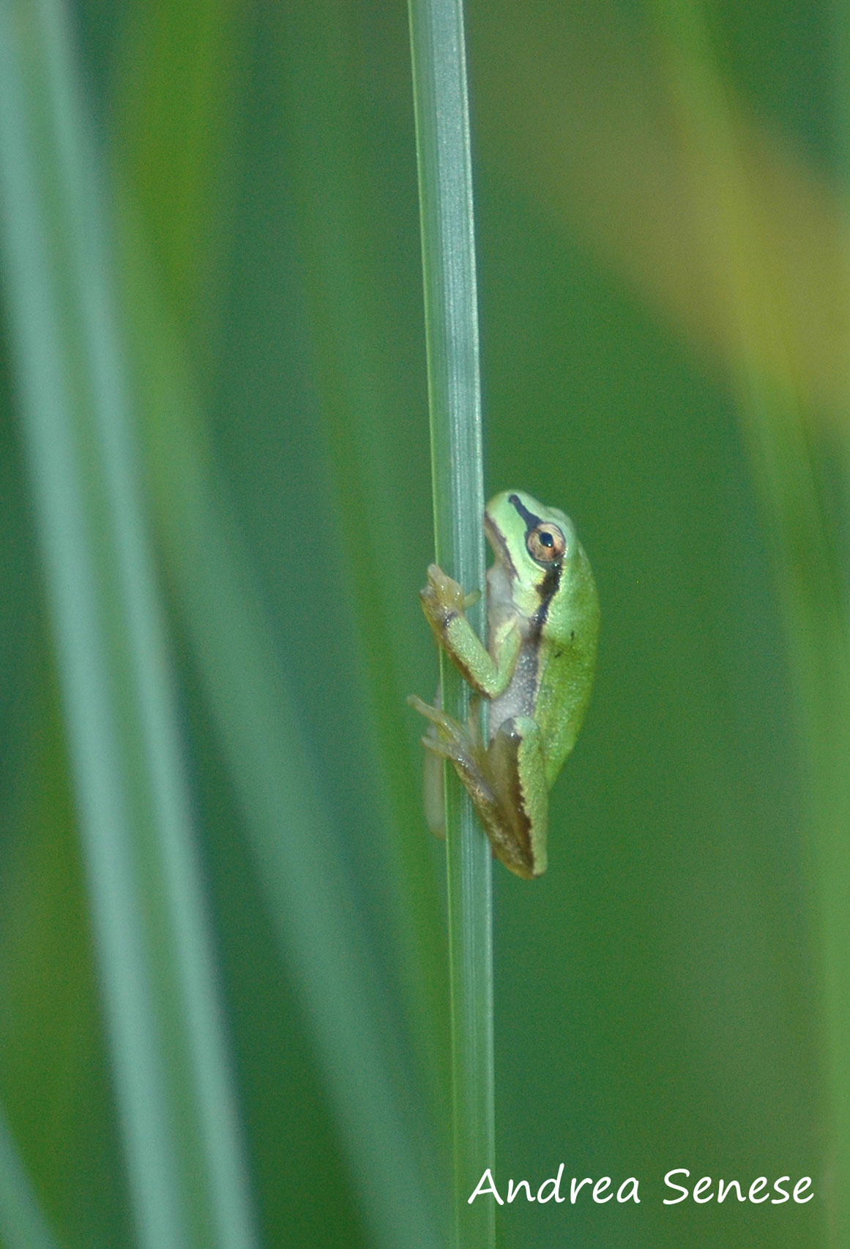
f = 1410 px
Length of the green tree frog (longest side)? (Unit: centimetres) Answer: About 3 cm
So how far away from us is the green tree frog in this picture? (Unit: centimetres) Answer: About 11 cm
Test: the green tree frog width greater than 3 cm? (Y/N) Answer: N
